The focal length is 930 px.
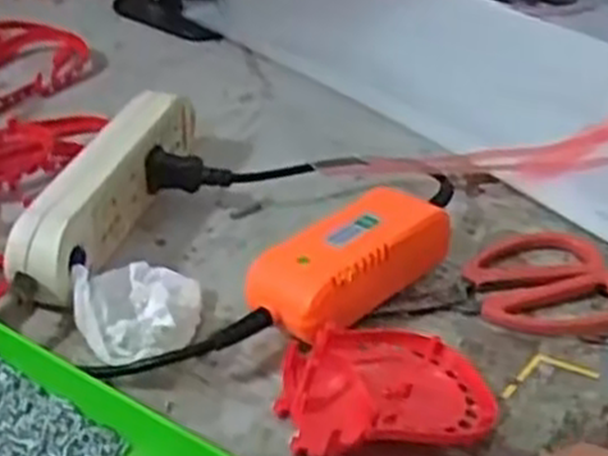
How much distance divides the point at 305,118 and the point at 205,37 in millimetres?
193

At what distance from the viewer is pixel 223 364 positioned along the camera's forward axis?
471mm

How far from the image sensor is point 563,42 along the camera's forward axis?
2.613 feet

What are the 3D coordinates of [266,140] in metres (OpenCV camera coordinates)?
(-0.026, -0.062, 0.657)

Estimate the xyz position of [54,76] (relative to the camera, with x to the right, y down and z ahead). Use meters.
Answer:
(-0.191, -0.116, 0.721)

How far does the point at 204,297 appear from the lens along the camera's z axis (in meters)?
0.522

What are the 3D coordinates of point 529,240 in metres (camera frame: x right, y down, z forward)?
(0.137, 0.007, 0.562)

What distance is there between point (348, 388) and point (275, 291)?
62 mm

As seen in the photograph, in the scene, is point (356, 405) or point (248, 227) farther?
point (248, 227)

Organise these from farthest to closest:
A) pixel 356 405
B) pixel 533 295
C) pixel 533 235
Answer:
1. pixel 533 235
2. pixel 533 295
3. pixel 356 405

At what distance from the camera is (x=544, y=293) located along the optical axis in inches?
20.22

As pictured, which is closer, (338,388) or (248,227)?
(338,388)

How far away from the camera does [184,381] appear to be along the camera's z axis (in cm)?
46.3

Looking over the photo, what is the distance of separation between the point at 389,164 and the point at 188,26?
315 millimetres

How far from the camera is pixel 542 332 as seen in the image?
491 millimetres

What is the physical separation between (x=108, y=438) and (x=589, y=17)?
683 millimetres

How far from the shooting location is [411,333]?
1.586ft

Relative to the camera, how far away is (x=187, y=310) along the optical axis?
0.495 metres

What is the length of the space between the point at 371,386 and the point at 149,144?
0.221 metres

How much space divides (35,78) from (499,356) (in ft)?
1.390

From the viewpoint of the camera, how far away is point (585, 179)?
600mm

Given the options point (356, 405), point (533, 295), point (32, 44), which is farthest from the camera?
point (32, 44)

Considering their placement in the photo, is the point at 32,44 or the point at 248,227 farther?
the point at 32,44
